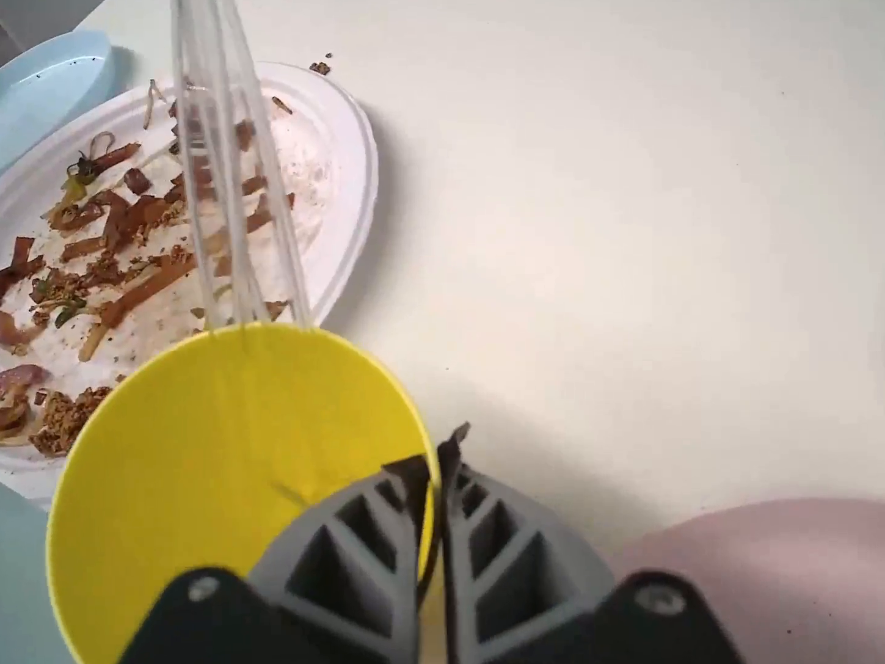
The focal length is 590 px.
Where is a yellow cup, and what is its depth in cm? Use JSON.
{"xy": [244, 424], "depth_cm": 15.9}
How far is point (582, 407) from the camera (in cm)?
19.1
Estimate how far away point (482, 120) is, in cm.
28.2
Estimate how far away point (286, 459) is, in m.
0.165
